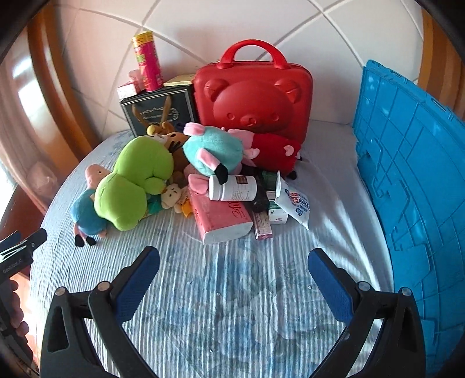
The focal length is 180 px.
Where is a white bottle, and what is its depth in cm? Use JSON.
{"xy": [239, 188], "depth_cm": 29.7}
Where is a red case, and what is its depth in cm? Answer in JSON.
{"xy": [255, 96], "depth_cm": 35.0}
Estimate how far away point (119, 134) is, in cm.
67.6
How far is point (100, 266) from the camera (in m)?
0.306
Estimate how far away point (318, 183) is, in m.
0.389
